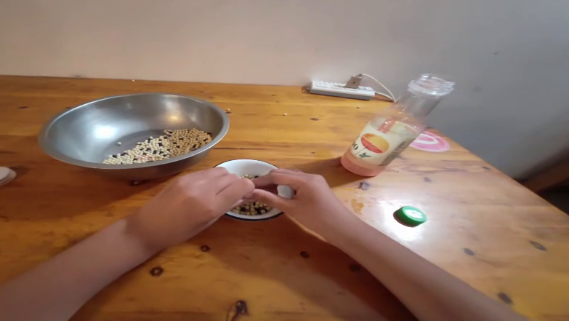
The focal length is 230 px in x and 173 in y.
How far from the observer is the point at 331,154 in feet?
1.449

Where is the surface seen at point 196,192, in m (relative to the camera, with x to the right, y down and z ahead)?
(-0.074, 0.036, 0.183)

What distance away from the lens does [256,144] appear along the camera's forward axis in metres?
0.418

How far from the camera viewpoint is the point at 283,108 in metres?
0.561

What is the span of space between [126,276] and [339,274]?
0.214 meters

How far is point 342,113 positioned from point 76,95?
649mm

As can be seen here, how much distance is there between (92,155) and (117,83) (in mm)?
397

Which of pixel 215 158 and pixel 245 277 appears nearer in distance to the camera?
pixel 245 277

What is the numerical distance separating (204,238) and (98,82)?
622mm

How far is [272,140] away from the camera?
438 millimetres

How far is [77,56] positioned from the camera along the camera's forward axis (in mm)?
482

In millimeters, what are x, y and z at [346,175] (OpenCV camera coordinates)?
(94, 30, 406)

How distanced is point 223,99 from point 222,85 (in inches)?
4.40

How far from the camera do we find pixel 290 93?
25.50 inches

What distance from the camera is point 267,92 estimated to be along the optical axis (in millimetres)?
630

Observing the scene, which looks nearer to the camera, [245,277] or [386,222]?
[245,277]

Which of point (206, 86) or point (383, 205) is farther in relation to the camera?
point (206, 86)

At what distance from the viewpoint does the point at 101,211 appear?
0.793 ft

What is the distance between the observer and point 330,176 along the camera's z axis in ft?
1.292

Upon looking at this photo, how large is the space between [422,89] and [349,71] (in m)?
0.486

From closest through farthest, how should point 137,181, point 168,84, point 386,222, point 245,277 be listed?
1. point 245,277
2. point 137,181
3. point 386,222
4. point 168,84

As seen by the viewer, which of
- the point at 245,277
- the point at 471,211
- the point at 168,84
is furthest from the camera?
the point at 168,84

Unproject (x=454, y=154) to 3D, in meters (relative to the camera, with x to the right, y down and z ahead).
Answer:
(0.311, -0.021, 0.528)
